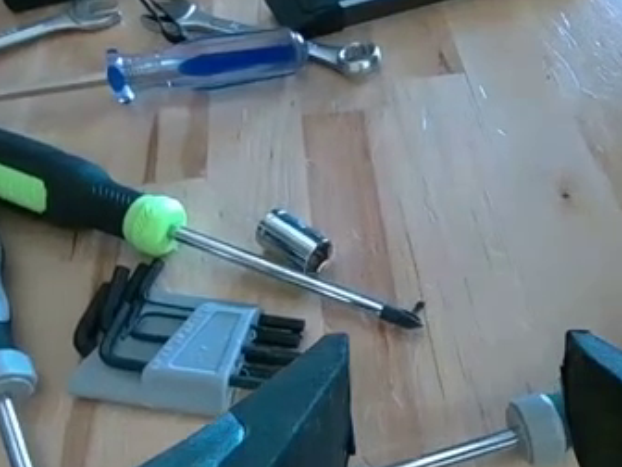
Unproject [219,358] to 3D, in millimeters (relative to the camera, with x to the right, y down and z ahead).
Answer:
(-29, 41, 201)

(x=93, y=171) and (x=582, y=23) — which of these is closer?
(x=93, y=171)

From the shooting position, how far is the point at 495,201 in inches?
9.86

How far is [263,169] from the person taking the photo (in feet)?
0.904

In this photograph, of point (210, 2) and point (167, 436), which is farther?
point (210, 2)

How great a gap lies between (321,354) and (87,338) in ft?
0.492

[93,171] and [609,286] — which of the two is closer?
[609,286]

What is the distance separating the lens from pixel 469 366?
204mm

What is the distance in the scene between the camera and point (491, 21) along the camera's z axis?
1.091 ft

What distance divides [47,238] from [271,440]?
0.725ft

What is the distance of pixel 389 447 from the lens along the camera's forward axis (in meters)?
0.190

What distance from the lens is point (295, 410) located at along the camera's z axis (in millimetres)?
75

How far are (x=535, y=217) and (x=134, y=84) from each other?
0.199 meters

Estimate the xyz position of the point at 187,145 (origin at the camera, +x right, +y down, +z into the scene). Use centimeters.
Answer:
(-5.5, -4.0, 29.1)

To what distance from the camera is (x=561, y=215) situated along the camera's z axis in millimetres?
241

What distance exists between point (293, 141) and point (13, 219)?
0.399ft

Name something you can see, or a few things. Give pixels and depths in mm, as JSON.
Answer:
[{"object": "green screwdriver", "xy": [54, 186], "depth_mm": 247}, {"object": "blue screwdriver", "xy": [202, 65], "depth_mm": 305}]

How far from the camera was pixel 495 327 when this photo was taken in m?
0.213
